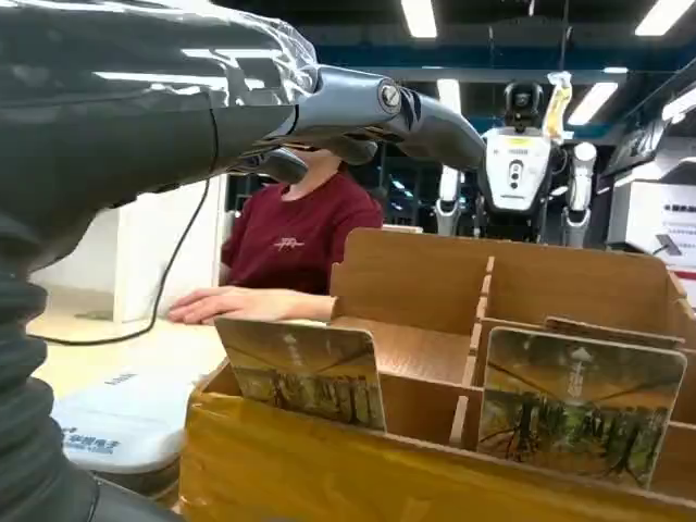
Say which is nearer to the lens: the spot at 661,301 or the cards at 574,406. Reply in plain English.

The cards at 574,406 is in front.

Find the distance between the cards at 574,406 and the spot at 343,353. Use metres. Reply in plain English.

0.077m or so.

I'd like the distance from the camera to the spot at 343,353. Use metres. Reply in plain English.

Its depth is about 0.150m.

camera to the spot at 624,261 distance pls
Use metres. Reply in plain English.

That's 0.261m.

